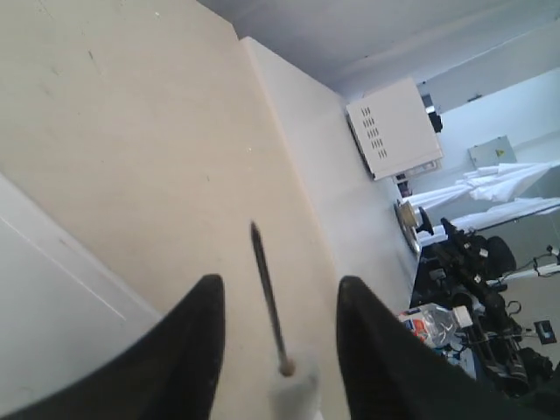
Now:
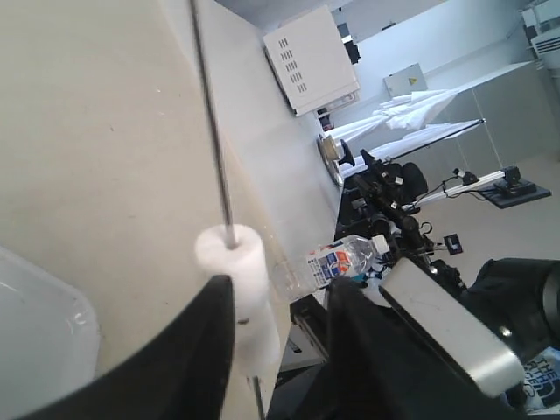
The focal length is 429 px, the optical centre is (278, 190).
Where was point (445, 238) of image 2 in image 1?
[536, 324]
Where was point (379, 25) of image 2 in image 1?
[465, 98]
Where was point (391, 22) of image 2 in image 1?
[477, 94]
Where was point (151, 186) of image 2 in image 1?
[239, 235]
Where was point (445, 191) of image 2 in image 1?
[537, 269]
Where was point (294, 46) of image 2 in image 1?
[377, 115]
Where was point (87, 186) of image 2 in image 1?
[187, 229]
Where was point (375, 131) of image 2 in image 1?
[458, 201]
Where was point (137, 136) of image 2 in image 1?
[231, 189]
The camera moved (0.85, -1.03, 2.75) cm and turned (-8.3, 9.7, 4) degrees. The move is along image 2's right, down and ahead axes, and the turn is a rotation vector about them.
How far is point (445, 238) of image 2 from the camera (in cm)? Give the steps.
Same point in image 1: (536, 324)
Lens distortion: small
With the camera's turn undone = (536, 324) rotated by (8.3, -9.7, -4) degrees = (445, 237)
Shift in y = 237 - 238 = -1 px, too small to triangulate
Estimated depth ≈ 518.6 cm
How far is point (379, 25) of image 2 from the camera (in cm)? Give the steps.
Same point in image 1: (465, 98)
Lens distortion: small
With the camera's turn undone = (465, 98) rotated by (8.3, -9.7, -4) degrees = (381, 27)
Shift in x = 381 - 379 = 2 px, too small to triangulate
Estimated depth ≈ 426.9 cm
